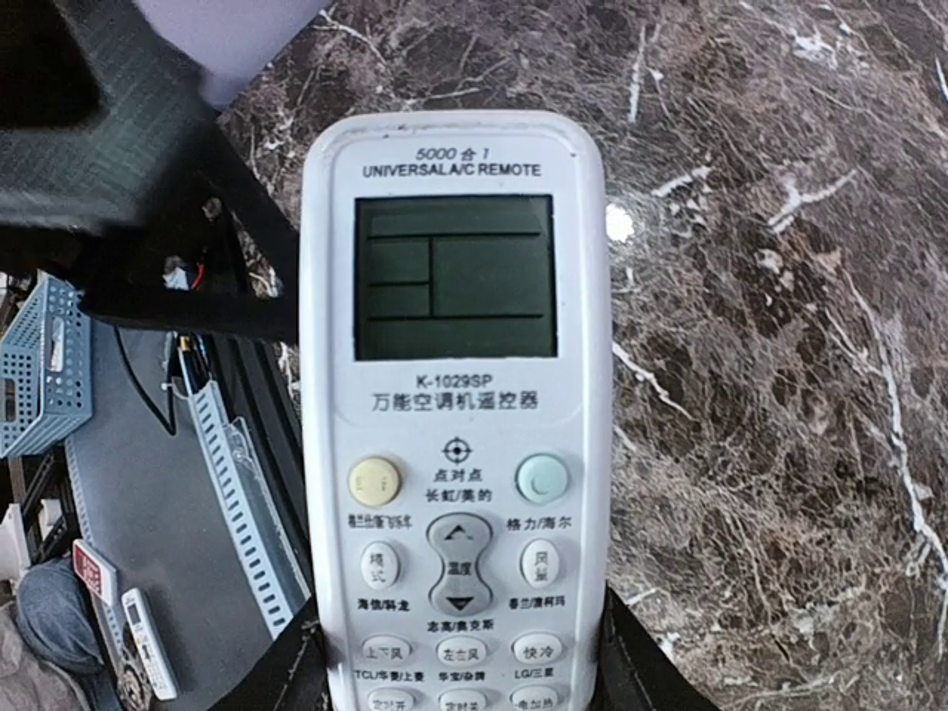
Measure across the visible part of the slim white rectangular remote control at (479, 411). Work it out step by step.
Real size ≈ 4.7 cm
Opposite edges: (302, 411), (609, 411)
Size in the image = 609 - 302 = 307 px
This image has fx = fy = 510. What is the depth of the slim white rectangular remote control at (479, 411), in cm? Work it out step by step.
Distance from the camera = focal length * real size / size in the image = 510 * 4.7 / 307 = 7.8 cm
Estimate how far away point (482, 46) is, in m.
0.347
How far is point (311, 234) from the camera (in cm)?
7.5
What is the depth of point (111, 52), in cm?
5.5
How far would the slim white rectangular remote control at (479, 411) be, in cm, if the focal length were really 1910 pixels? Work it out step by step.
Distance from the camera = focal length * real size / size in the image = 1910 * 4.7 / 307 = 29.2 cm
